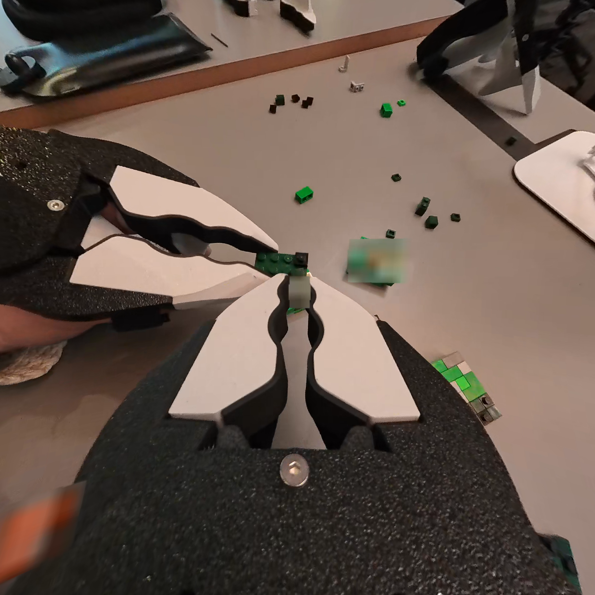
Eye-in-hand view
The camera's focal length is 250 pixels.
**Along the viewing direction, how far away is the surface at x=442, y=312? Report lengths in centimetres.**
approximately 21.7 cm

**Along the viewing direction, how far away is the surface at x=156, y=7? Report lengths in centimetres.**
approximately 35.2 cm

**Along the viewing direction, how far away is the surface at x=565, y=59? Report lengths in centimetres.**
approximately 165.1 cm

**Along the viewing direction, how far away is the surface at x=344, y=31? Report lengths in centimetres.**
approximately 36.6 cm

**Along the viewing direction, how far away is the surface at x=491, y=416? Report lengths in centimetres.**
approximately 17.0 cm

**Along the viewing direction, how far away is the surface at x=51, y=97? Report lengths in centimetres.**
approximately 26.0 cm

